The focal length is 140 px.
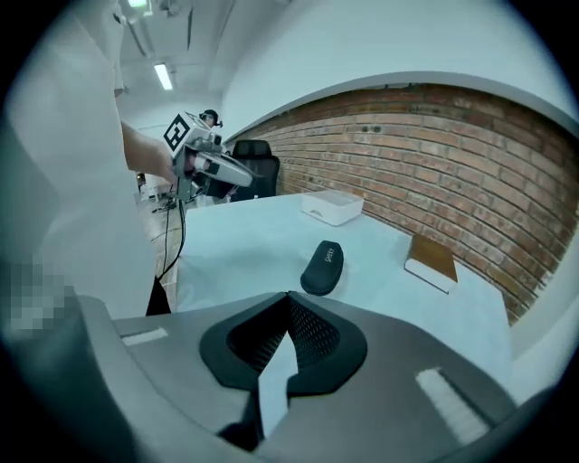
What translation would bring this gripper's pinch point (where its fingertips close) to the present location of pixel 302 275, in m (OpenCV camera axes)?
(0.035, 0.054, 0.184)

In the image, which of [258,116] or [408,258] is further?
[258,116]

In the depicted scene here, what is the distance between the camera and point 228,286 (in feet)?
0.921

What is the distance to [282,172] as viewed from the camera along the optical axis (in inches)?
48.51

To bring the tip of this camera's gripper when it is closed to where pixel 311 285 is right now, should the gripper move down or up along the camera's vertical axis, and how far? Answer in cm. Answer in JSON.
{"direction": "down", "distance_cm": 6.6}

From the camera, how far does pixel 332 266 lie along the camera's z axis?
285 mm

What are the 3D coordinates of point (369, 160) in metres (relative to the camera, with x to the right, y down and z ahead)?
(0.410, -0.341, 0.611)

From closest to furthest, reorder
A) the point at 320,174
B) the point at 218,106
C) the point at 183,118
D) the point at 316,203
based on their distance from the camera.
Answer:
1. the point at 183,118
2. the point at 316,203
3. the point at 320,174
4. the point at 218,106

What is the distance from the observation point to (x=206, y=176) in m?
0.201

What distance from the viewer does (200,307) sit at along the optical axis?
8.88 inches

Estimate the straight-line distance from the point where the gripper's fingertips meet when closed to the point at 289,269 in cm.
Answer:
23.6

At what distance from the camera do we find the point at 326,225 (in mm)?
544

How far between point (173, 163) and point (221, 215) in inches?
17.84

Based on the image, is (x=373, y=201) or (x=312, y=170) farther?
(x=312, y=170)

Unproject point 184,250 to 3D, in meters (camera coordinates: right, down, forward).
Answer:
(-0.337, 0.078, 0.370)

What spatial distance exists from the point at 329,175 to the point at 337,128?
11.55 inches

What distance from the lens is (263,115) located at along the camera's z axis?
1071mm

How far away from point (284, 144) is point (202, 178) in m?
1.115

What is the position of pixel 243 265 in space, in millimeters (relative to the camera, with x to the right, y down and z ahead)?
(-121, 102, 341)

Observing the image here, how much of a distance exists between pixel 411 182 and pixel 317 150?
1.998 ft

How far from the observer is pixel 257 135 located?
56.90 inches

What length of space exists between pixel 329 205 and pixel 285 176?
31.66 inches

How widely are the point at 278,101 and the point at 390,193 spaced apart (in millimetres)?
1051

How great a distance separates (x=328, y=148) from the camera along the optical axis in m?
0.782

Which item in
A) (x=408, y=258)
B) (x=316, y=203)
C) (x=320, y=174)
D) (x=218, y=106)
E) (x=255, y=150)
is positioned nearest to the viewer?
(x=408, y=258)

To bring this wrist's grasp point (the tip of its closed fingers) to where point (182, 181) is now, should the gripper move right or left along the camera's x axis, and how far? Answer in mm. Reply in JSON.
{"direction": "left", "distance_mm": 175}

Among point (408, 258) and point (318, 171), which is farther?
point (318, 171)
